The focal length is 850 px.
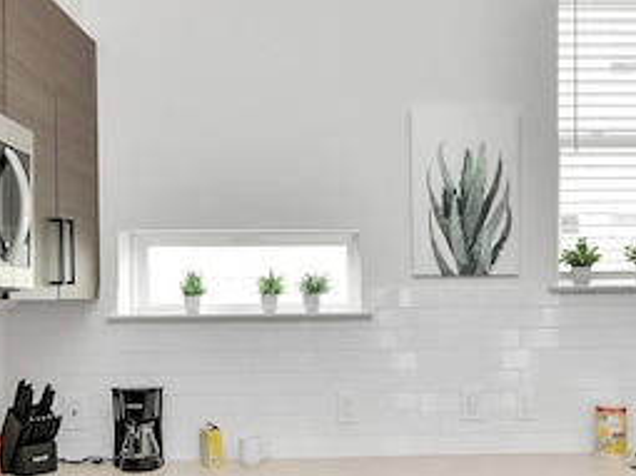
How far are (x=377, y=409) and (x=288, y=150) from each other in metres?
0.98

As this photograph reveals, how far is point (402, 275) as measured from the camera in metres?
3.04

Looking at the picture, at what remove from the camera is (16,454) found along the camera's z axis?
9.28 ft

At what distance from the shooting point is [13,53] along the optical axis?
89.8 inches

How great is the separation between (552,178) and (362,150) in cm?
69

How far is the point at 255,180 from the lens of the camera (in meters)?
3.07

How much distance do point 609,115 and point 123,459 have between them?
6.82ft

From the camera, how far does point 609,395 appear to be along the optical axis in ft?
9.71

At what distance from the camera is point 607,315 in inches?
117

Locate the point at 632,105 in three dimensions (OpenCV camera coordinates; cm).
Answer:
(114, -48, 302)

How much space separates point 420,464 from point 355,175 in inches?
41.1

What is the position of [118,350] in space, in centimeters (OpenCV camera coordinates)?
(-70, 40, 303)

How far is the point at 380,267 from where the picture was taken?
3.04 m

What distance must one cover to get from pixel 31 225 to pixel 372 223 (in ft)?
4.24

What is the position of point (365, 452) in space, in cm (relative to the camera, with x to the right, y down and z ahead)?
(17, 77, 298)

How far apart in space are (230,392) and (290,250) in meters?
0.55

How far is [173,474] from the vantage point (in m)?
2.78

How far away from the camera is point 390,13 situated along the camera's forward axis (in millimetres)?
3076
